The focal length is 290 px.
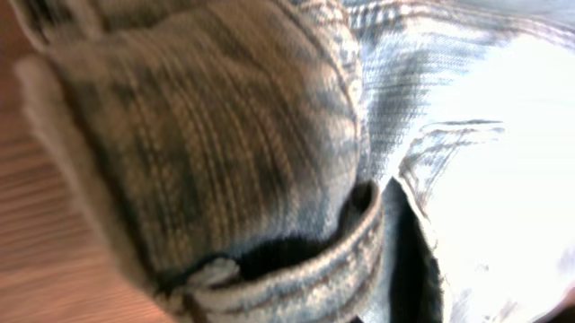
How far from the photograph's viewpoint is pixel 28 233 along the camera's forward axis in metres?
0.13

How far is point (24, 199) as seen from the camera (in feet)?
0.41

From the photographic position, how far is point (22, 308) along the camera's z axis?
6.09 inches

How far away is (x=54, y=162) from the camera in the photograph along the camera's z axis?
0.394 feet

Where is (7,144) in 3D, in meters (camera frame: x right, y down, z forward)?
(-0.109, -0.007, 0.112)

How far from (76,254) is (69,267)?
10 mm

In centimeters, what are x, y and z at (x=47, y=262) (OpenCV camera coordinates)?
(-12.1, 5.0, 14.4)

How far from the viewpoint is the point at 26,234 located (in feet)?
0.44

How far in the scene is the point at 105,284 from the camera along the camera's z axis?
0.16 metres

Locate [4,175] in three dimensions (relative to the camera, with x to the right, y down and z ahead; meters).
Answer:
(-0.115, 0.005, 0.117)

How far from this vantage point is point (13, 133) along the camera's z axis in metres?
0.11

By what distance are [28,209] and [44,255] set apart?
0.096 feet

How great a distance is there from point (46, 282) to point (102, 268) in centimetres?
2.7

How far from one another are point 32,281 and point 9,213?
1.77 inches

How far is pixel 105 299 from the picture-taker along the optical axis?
0.17 metres

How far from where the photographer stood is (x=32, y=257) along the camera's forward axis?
0.461 ft

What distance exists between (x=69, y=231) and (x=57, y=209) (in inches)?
0.54
